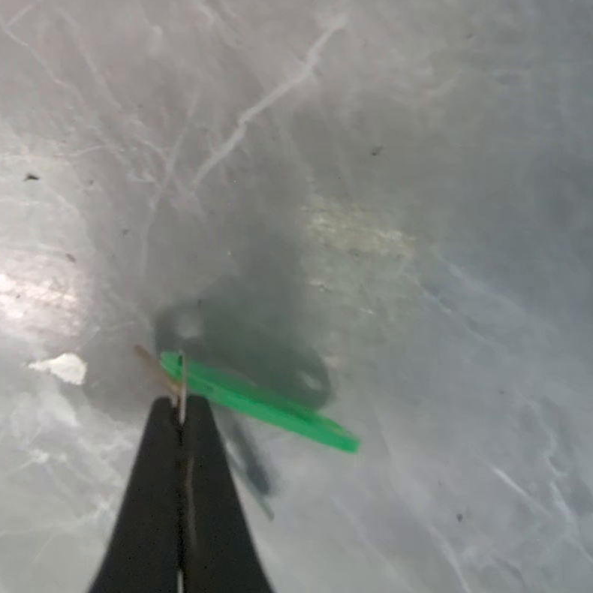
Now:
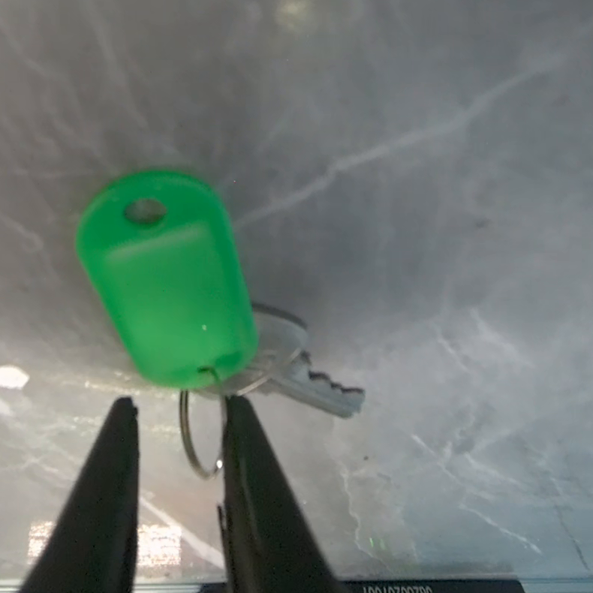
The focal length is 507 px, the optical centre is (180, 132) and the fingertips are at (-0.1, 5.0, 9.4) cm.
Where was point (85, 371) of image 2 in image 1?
[127, 360]
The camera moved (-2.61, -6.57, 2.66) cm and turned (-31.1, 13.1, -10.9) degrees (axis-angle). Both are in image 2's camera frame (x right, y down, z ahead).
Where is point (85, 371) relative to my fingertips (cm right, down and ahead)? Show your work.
Match in image 1: (127, 360)
Lens distortion: small
Without the rotation = (127, 360) rotated by (31.1, -13.1, 10.9) degrees = (-4, 51)
Shift in y = 51 - 371 = -320 px
Pixels from centre = 51 - 132 = -81 px
Depth = (focal length * move down - pixels from centre * move ahead) / shift = (507 * (-6.57) - (-81) * 2.66) / (-320) = (-3330.99 - (-215.46)) / (-320) = -3115.53 / (-320) = 9.7 cm
Right of the camera ≈ -1.8 cm
Down from the camera ≈ 4.3 cm
From the fingertips = (right, down, depth) - fingertips = (-1.8, 4.3, 9.7) - (-0.1, 5.0, 9.4) = (-1.7, -0.7, 0.3) cm
Between the fingers? maybe
